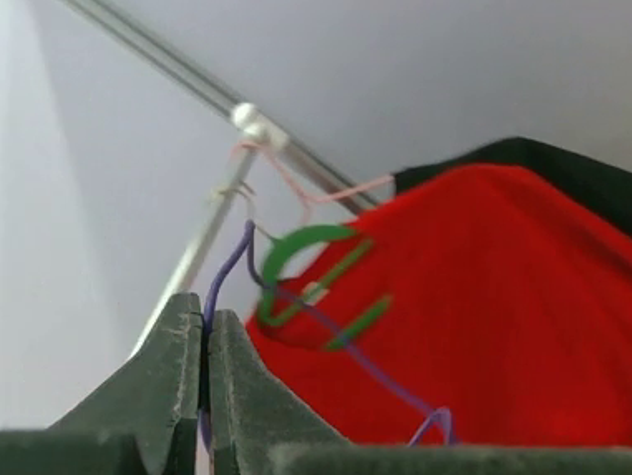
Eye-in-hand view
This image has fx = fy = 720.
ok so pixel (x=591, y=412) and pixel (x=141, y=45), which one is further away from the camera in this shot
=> pixel (x=141, y=45)
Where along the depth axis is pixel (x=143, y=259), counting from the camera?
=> 87.4 centimeters
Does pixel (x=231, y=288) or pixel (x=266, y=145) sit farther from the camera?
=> pixel (x=231, y=288)
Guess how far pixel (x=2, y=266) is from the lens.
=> 76.9 centimeters
